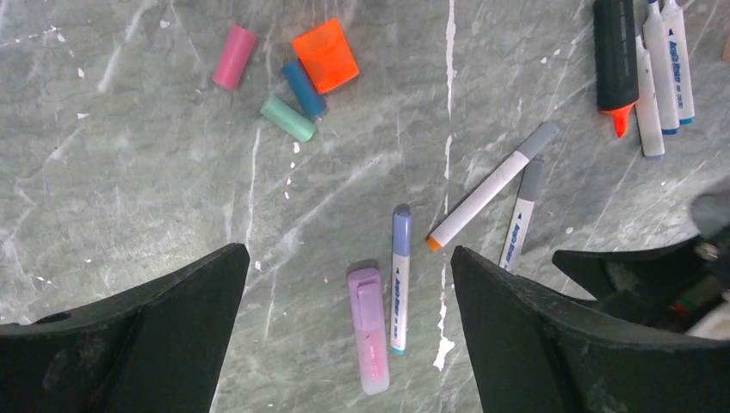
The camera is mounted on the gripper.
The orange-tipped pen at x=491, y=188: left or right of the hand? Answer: right
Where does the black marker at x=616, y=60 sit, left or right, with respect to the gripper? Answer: right
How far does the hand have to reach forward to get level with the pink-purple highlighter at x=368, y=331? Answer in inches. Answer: ~0.9 in
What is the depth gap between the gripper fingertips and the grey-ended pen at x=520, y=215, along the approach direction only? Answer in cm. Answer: ~9.6 cm
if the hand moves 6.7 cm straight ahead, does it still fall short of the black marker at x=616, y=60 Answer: yes
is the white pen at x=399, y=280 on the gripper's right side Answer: yes
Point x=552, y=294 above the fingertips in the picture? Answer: no
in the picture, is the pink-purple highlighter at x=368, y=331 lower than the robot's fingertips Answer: yes
